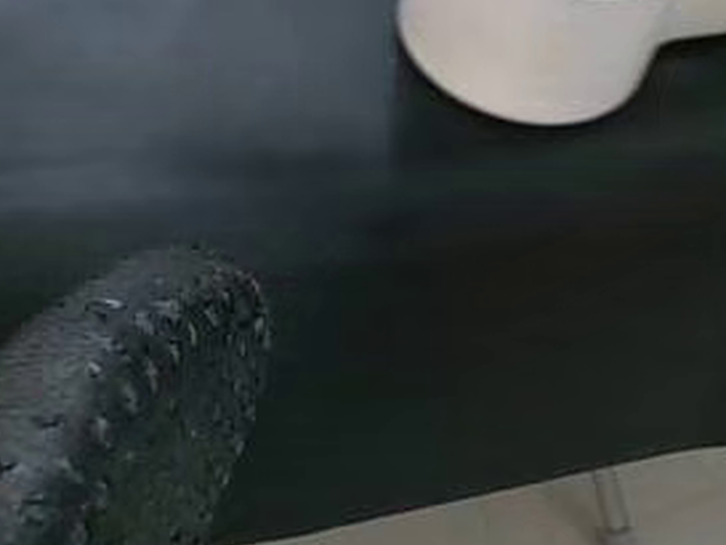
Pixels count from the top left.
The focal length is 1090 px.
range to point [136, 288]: 0.087 m
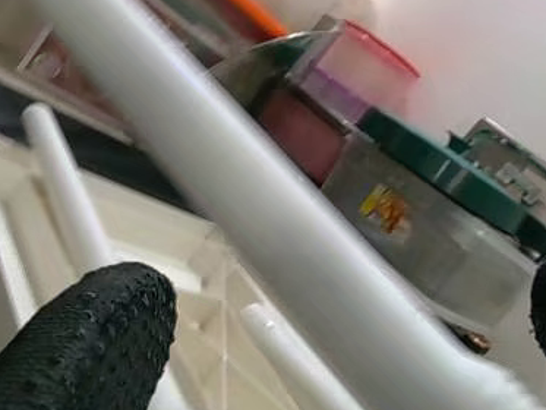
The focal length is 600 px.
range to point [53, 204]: 0.513 m
